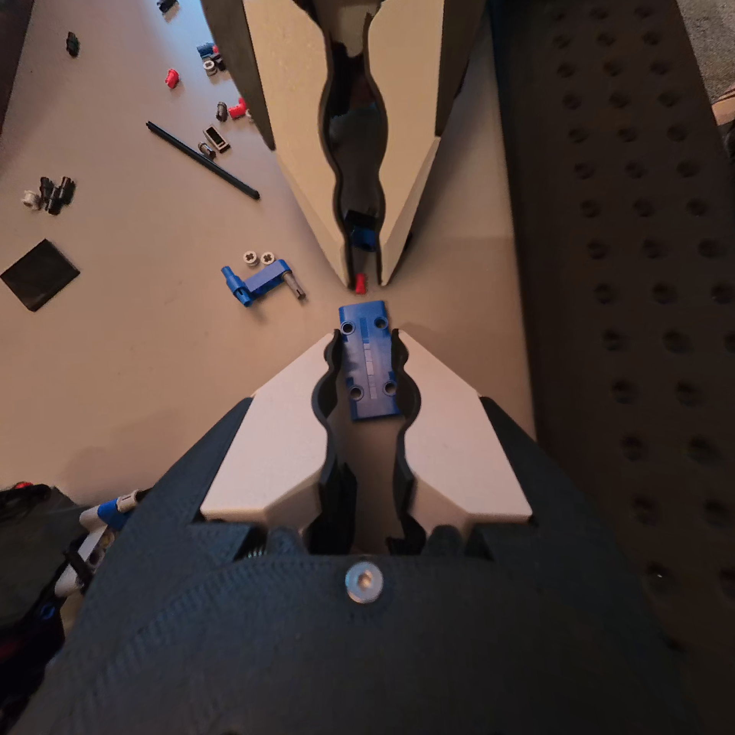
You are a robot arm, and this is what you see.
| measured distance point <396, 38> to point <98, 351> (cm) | 19.0 |
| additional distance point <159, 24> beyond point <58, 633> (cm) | 11.2 |
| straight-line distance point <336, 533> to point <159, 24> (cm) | 35.4 |
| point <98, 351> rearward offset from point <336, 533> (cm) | 2.9 |
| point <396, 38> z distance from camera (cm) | 10.2 |
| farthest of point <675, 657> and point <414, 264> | point <414, 264> |
